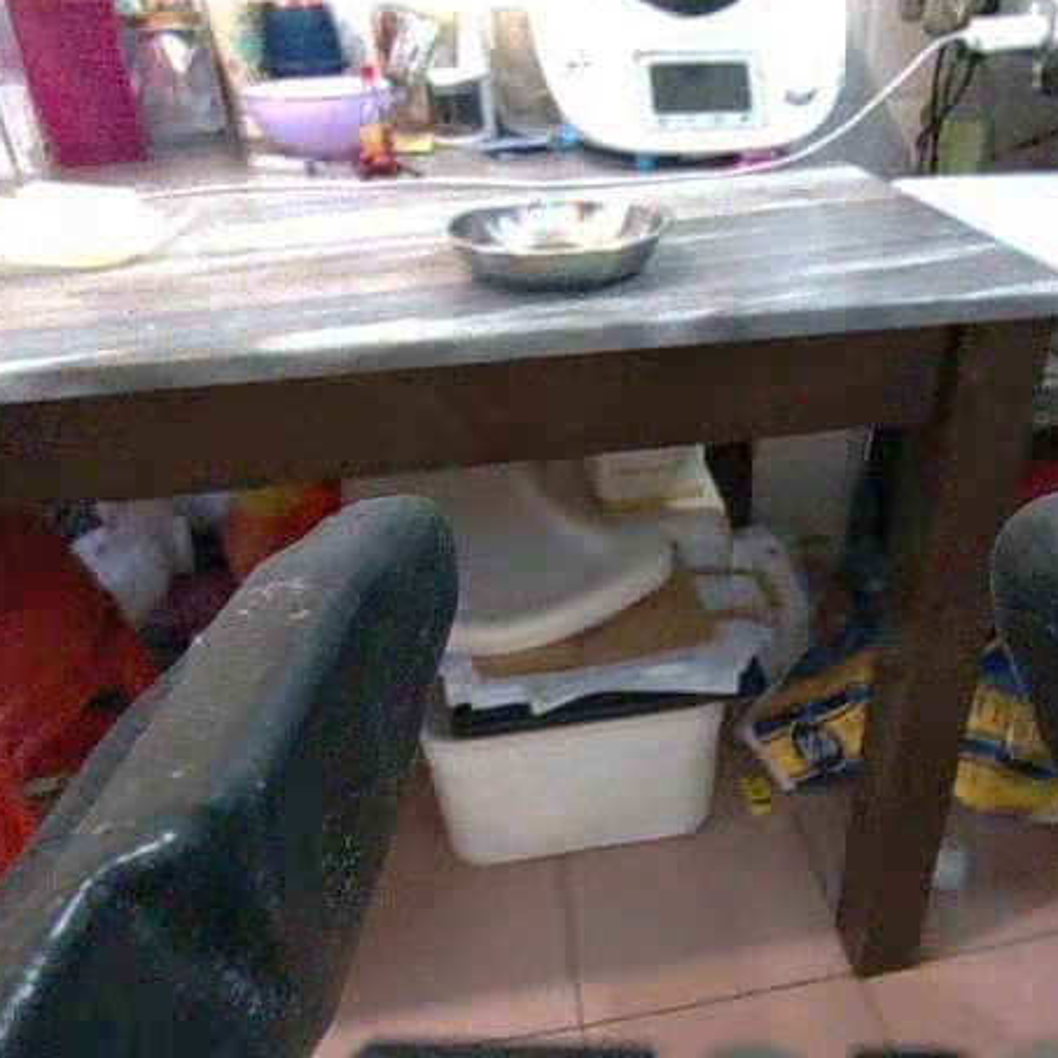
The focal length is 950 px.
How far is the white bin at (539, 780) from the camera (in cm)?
99.1
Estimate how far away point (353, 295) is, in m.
0.517
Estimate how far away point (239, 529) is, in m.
1.026
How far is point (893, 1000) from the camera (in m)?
0.887
